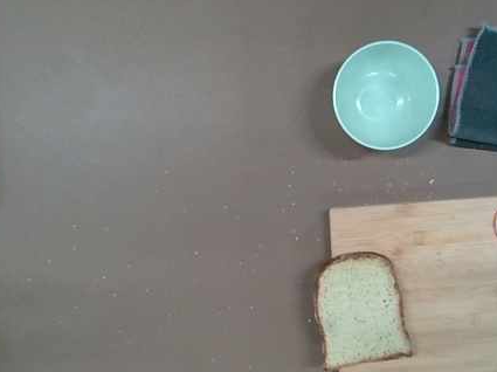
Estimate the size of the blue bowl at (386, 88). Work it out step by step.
True size ~ 12.0 cm
Edge pixels: (386, 41), (386, 149)
Size in pixels = 149 - 41 = 108 px
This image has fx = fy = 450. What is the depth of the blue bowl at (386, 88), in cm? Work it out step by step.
Depth = focal length * true size / size in pixels = 450 * 12.0 / 108 = 50.0 cm
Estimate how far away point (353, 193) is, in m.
0.578
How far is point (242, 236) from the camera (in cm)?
58.6
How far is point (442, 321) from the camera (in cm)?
58.5
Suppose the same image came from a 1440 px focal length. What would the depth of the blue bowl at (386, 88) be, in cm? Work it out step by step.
Depth = focal length * true size / size in pixels = 1440 * 12.0 / 108 = 160.0 cm
